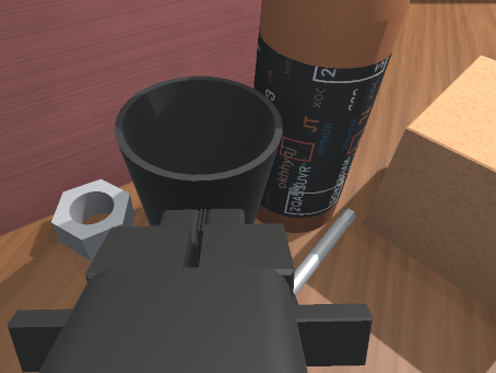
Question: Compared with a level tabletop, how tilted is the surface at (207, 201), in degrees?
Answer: 84

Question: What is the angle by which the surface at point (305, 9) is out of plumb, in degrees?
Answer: 24

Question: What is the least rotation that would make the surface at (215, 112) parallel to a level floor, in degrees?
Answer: 83

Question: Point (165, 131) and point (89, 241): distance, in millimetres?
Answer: 73

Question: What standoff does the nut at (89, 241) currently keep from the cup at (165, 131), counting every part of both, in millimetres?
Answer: 17

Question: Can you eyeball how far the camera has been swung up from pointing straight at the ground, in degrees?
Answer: 43

